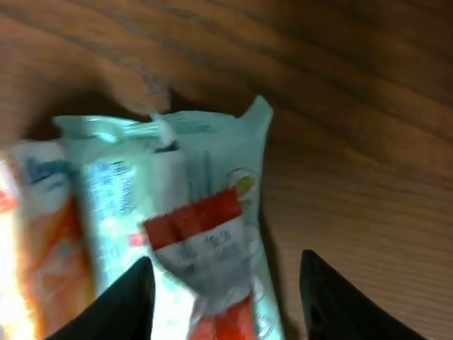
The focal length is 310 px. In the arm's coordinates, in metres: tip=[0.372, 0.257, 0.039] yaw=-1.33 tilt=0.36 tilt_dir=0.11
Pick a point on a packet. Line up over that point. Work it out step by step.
Packet: at (197, 239)
Going straight down, the gripper lands at: (219, 275)
Error right in the picture ≈ -0.007 m
Error up in the picture ≈ 0.012 m
Picture right, in the arm's axes = (cos(yaw), sin(yaw)) = (cos(-1.33), sin(-1.33)) = (0.238, -0.971)
Picture up, in the arm's axes = (-sin(yaw), cos(yaw)) = (0.971, 0.238)
Move = error right × picture right + error up × picture up = -0.007 × (0.238, -0.971) + 0.012 × (0.971, 0.238) = (0.010, 0.010) m
Target = tip + move = (0.372, 0.257) + (0.010, 0.010) = (0.382, 0.267) m
Length of the move = √(0.010² + 0.010²) = 0.014 m
Lined up to begin with (within 0.02 m)? 0.014 < 0.02, so yes
